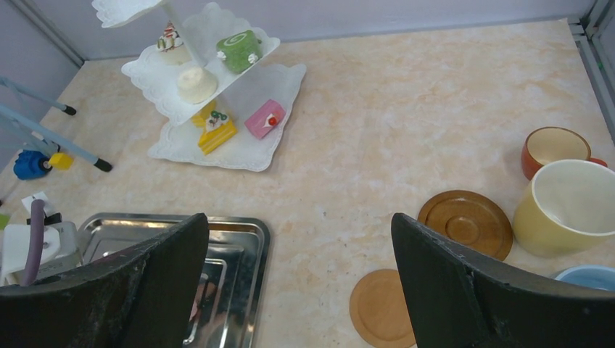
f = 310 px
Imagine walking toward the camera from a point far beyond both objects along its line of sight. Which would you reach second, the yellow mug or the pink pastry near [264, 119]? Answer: The yellow mug.
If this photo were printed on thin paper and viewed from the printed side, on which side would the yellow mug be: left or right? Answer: Right.
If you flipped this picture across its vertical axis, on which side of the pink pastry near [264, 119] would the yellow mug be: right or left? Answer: Left.
